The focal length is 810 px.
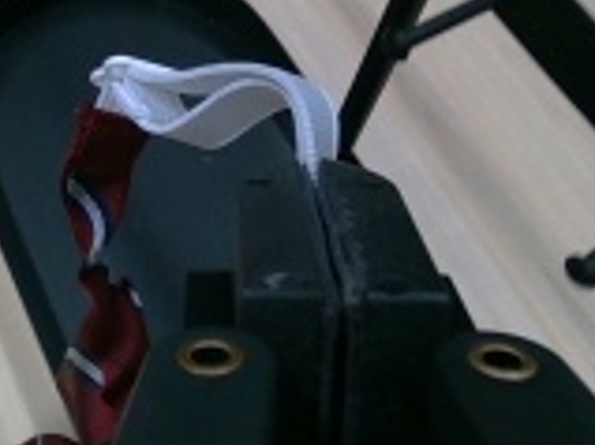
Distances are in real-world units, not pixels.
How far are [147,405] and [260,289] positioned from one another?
0.018m

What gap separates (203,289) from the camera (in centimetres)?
9.2

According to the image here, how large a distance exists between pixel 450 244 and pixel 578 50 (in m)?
0.194

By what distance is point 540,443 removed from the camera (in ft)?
0.208

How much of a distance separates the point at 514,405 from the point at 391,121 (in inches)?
14.01

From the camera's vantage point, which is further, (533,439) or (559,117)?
(559,117)

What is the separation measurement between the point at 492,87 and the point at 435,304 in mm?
381

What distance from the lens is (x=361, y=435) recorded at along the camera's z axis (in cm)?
8.0

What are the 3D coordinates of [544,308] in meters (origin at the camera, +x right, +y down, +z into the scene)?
(0.112, 0.039, 0.387)

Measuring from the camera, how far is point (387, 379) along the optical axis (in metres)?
0.080

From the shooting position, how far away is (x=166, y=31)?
1.330ft

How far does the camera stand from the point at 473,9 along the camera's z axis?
0.207m

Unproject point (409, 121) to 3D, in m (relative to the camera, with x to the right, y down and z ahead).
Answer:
(0.056, -0.052, 0.419)

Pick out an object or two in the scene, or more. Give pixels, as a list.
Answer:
- bow (102, 222)

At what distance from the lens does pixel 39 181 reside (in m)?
0.355

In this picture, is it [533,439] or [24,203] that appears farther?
[24,203]

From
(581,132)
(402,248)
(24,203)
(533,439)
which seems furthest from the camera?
(581,132)

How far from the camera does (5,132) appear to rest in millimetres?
362
